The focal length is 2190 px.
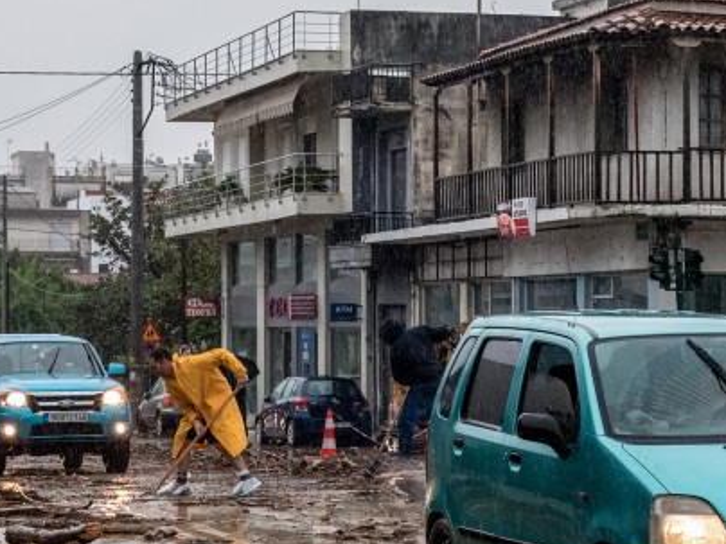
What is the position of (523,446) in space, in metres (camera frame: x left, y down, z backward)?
(-0.82, 0.89, -11.16)

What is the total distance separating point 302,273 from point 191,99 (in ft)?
25.5

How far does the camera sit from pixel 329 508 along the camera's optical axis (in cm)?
2060

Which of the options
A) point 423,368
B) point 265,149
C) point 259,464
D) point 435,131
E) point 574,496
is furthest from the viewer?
point 265,149

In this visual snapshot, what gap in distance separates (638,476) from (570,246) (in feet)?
107

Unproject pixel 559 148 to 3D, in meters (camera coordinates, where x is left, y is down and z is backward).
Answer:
(-3.92, -2.47, -43.55)

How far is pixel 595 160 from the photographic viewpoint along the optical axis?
1563 inches

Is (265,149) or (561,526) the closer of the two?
(561,526)

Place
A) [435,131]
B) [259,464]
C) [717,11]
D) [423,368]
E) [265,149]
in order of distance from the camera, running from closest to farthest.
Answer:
1. [423,368]
2. [259,464]
3. [717,11]
4. [435,131]
5. [265,149]

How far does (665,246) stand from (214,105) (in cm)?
2659

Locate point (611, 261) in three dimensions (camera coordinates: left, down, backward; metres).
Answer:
(-4.66, -0.20, -40.95)

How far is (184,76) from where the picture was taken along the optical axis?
188 ft

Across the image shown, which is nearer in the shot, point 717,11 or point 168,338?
point 717,11

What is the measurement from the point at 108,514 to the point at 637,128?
2196 centimetres

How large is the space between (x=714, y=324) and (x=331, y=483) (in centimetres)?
1346

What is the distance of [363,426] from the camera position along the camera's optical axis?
4229cm

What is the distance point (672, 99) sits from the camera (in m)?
40.6

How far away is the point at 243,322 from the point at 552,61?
847 inches

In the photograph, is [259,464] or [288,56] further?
[288,56]

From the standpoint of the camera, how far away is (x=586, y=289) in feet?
138

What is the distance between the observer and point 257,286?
5987 cm

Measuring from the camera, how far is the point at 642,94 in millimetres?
40970

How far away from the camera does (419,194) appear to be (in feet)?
164
